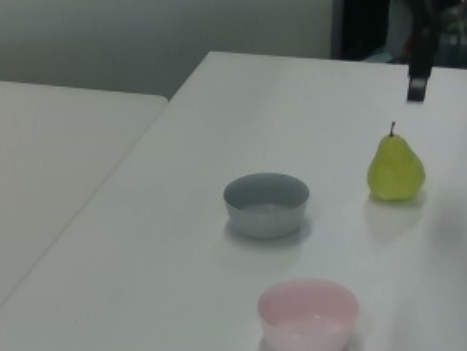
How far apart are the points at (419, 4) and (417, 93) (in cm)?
11.0
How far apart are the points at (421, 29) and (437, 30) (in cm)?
2.7
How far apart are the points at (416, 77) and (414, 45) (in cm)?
3.9
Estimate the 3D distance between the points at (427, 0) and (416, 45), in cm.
5.3
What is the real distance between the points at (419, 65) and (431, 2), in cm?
14.7
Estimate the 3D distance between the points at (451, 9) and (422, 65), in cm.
13.4
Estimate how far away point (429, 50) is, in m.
1.209
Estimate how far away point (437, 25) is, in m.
1.241
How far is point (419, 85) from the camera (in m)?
1.255
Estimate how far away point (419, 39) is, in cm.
120.4
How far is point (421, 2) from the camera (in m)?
1.207
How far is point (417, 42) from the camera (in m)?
1.207
